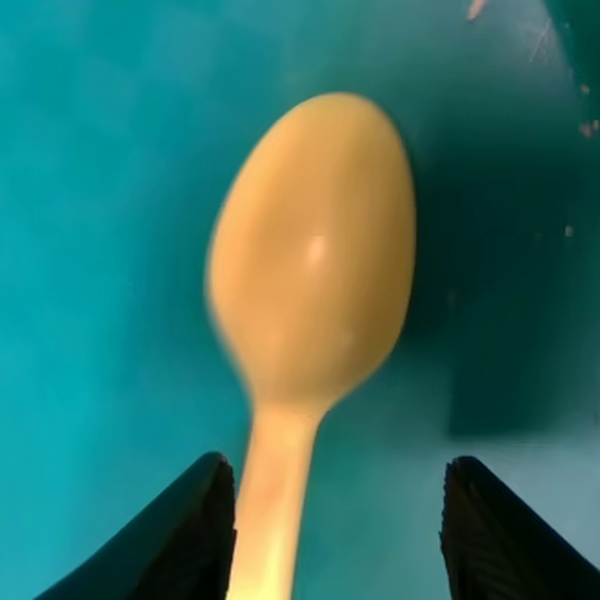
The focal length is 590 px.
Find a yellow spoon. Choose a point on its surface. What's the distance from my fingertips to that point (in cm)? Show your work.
Where the fingertips would meet: at (335, 487), depth ≈ 9.5 cm
Yellow spoon: at (311, 255), depth ≈ 9.5 cm
Forward = object depth - fingertip depth = 9.5 - 9.5 = 0.0 cm
Right of the fingertips ≈ -0.4 cm
Down from the fingertips ≈ -3.7 cm
Total distance = √(forward² + right² + down²) = √(0.0² + (-0.4)² + (-3.7)²) = 3.7 cm
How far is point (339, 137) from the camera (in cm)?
9.3
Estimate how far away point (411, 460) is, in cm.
11.1
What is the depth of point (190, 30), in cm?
10.3
